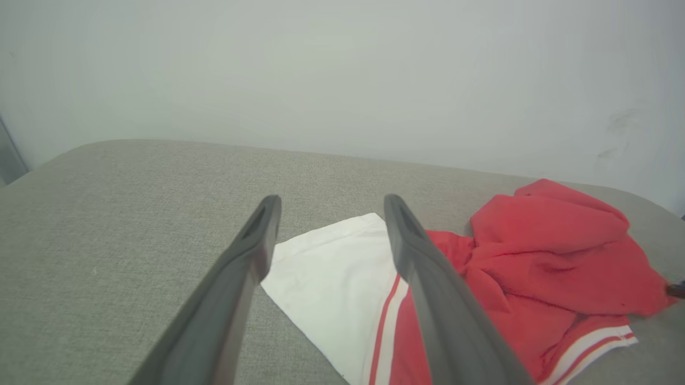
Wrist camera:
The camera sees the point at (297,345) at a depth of 18 cm.
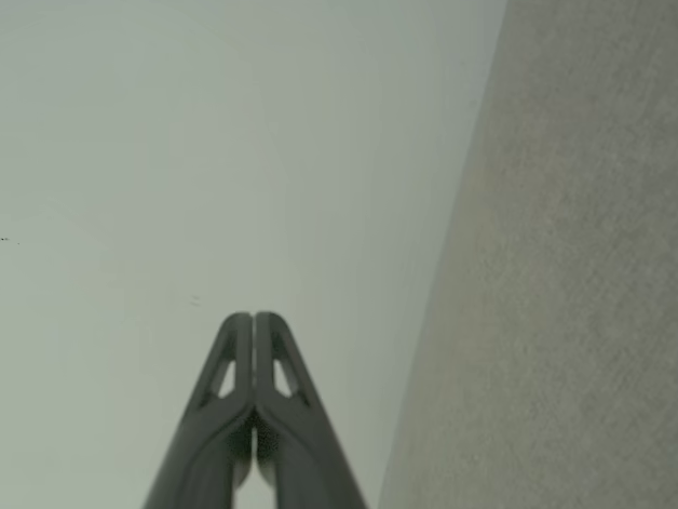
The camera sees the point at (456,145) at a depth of 60 cm.
